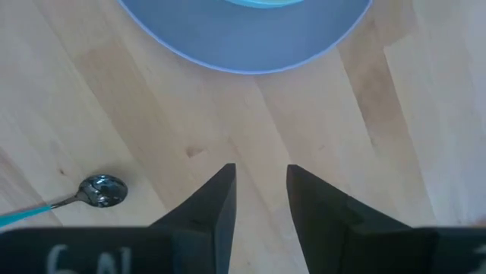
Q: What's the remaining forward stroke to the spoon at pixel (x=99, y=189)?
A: 11.2cm
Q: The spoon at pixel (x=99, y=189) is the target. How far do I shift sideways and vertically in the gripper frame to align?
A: Left by 15.2cm, down by 7.8cm
